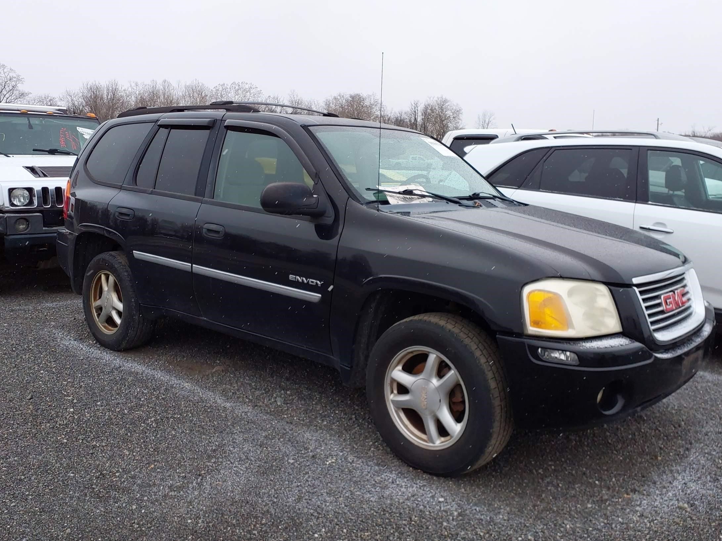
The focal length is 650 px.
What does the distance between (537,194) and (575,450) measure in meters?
2.77

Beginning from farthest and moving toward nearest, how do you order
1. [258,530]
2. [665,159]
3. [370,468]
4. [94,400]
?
[665,159]
[94,400]
[370,468]
[258,530]

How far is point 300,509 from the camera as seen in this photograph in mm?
2800

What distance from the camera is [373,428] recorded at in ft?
11.7

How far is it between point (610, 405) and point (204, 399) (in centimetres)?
231

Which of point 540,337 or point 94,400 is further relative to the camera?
point 94,400

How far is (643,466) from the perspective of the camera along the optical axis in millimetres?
3215

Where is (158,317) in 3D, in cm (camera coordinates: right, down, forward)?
(-139, 32, 452)

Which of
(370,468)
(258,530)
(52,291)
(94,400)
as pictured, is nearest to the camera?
(258,530)

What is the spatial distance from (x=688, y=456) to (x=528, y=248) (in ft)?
4.73

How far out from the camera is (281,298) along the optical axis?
3574 mm

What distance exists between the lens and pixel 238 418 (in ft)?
12.0

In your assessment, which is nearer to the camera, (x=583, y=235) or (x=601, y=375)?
(x=601, y=375)

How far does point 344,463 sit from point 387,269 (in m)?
0.97

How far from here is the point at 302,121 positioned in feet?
12.7

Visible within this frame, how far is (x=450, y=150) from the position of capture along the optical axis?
4.62m

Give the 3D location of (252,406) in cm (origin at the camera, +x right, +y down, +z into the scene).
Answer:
(-63, 79, 385)

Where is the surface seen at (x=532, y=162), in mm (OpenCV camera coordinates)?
(1520, -957, 5765)

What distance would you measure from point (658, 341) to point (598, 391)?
0.40 metres

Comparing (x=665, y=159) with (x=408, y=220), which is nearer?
(x=408, y=220)

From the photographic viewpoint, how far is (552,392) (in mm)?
2743

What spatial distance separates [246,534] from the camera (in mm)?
2614

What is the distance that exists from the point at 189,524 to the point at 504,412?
4.55 ft
